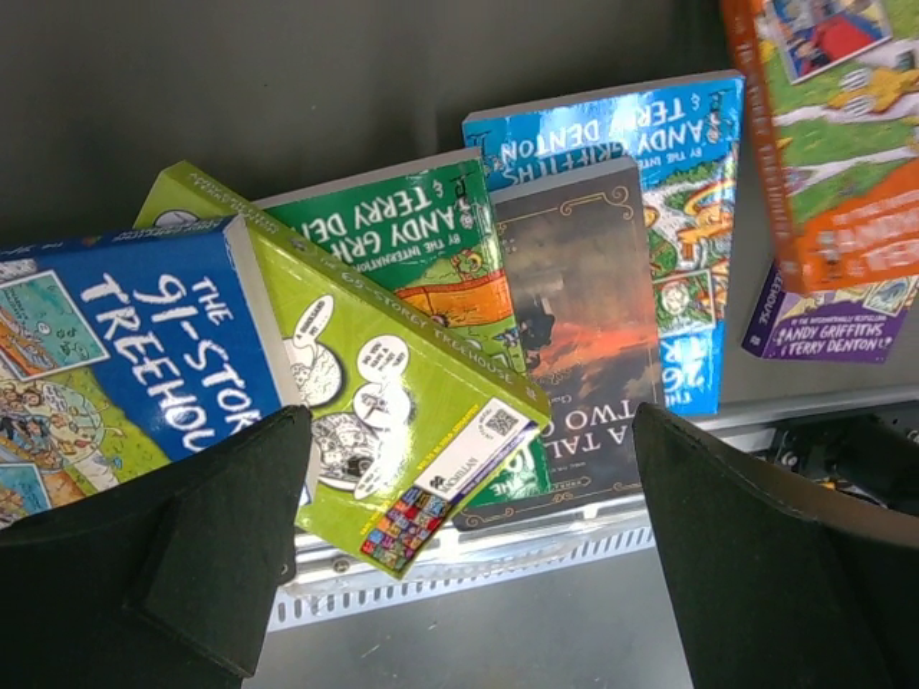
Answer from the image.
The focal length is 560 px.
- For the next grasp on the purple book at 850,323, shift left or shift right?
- right
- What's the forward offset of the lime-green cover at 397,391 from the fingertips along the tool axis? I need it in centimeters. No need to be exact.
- 7 centimeters
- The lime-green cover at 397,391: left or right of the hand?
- left
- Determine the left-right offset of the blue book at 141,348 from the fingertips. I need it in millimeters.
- left 129 millimeters
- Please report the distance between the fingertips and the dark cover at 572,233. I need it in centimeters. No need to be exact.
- 16 centimeters
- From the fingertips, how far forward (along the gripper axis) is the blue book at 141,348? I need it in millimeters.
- 57 millimeters
